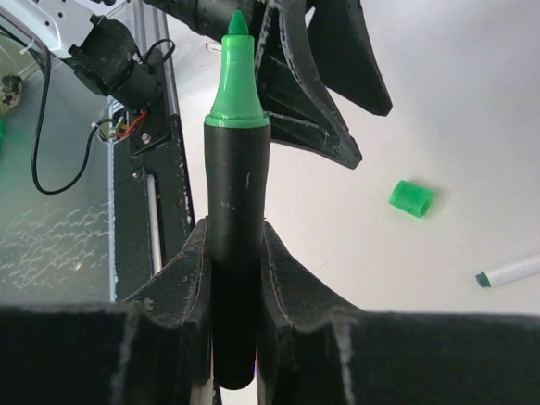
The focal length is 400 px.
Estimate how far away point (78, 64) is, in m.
0.49
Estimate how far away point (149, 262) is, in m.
0.48
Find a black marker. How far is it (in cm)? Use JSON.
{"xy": [236, 192], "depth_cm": 9.4}
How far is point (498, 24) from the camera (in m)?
0.39
